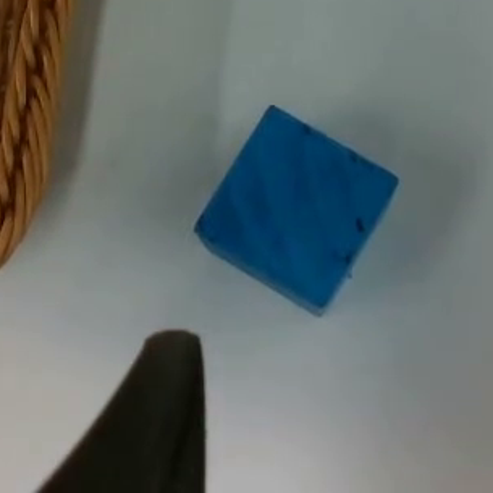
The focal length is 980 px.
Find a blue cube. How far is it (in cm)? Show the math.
Position in the image: (299, 207)
Edges: (255, 277), (337, 141)
Size in pixels = sqrt((337 - 255)**2 + (277 - 141)**2) = 159 px
Physical size ~ 5.2 cm
Distance = focal length * physical size / size in pixels = 980 * 5.2 / 159 = 32.1 cm
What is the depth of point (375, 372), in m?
0.350
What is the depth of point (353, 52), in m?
0.380
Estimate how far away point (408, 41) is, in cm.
38.0
